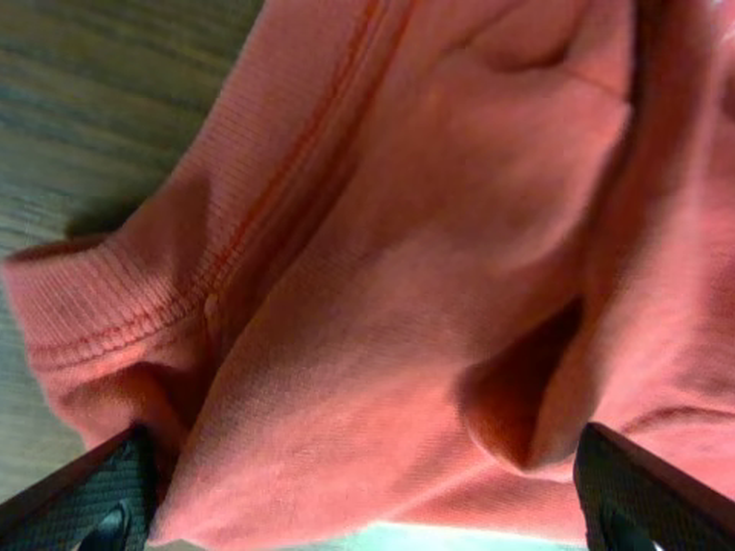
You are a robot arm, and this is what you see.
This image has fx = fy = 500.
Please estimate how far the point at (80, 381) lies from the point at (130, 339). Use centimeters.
1.3 centimeters
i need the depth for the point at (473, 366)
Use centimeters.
11.2 centimeters
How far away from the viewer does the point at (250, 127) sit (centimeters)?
9.2 centimeters
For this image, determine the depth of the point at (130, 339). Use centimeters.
9.3 centimeters
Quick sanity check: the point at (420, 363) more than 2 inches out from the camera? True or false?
true
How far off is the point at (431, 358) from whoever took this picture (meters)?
0.108 meters
